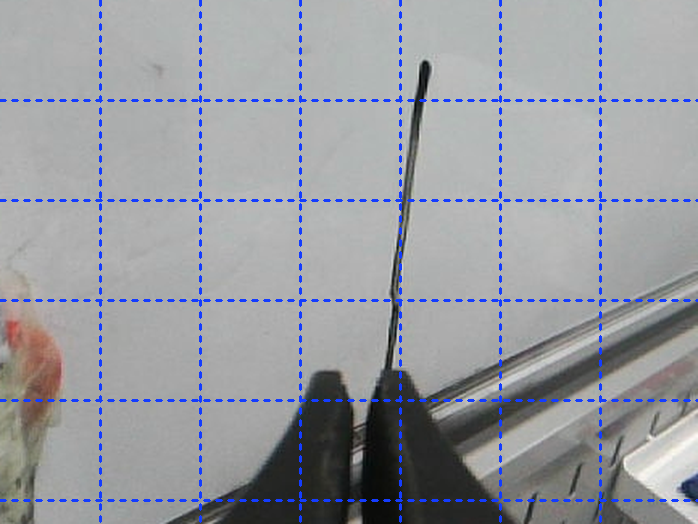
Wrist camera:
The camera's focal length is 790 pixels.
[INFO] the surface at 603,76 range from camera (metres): 0.26
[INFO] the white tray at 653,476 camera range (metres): 0.48
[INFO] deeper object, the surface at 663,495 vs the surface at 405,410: surface at 663,495
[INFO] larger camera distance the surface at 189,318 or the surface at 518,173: surface at 518,173
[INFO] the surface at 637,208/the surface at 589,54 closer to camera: surface at 589,54
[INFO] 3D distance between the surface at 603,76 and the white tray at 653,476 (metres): 0.30
